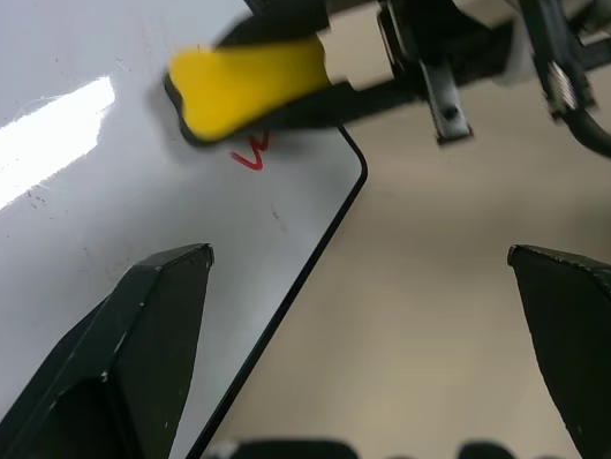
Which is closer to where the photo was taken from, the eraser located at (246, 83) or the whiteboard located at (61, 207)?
The whiteboard
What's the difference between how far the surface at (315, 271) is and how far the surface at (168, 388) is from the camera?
About 0.13 m
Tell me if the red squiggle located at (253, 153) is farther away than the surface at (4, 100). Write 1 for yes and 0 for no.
1
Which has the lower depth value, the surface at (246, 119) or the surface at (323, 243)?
The surface at (246, 119)
